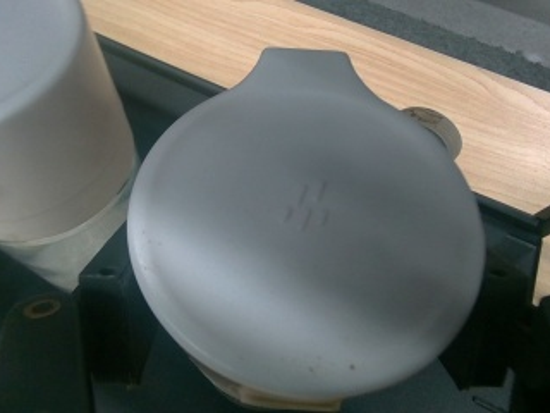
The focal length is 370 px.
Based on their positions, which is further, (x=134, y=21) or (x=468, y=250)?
(x=134, y=21)

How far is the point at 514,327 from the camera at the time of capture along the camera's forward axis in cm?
7.4

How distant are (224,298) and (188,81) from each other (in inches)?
8.68

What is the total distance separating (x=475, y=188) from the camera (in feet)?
0.834

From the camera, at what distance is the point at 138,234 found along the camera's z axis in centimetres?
6.4

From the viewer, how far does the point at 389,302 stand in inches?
2.43

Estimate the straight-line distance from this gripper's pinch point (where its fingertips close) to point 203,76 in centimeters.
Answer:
20.4

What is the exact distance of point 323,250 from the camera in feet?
0.211

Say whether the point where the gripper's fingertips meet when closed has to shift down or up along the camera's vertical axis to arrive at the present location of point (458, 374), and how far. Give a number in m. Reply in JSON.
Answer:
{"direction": "down", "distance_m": 0.028}

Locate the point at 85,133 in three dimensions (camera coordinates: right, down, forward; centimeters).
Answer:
(-5.0, -1.9, 9.4)

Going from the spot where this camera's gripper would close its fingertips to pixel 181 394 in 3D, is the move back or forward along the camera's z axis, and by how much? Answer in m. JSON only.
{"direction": "forward", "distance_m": 0.058}

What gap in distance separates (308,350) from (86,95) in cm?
8.0

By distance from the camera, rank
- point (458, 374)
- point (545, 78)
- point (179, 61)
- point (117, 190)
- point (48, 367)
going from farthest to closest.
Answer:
1. point (545, 78)
2. point (179, 61)
3. point (117, 190)
4. point (458, 374)
5. point (48, 367)

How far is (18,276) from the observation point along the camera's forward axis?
0.616ft

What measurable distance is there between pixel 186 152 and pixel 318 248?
0.102ft

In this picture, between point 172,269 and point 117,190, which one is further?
point 117,190

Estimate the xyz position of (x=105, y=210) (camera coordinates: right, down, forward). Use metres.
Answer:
(-0.055, 0.001, 0.117)

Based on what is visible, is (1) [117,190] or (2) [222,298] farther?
(1) [117,190]

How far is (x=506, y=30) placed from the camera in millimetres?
1180

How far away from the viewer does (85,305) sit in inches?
2.68

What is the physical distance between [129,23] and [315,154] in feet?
0.975

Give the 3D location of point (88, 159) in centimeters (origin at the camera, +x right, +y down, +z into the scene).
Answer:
(-5.1, -1.3, 9.9)

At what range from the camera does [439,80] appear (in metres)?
0.296

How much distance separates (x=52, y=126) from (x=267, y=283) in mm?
64

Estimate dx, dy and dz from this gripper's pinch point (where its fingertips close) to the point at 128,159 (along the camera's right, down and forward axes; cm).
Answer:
(-4.9, -2.2, 0.7)

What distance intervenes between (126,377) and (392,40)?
31.9cm

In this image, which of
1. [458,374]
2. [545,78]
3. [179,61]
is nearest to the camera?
[458,374]
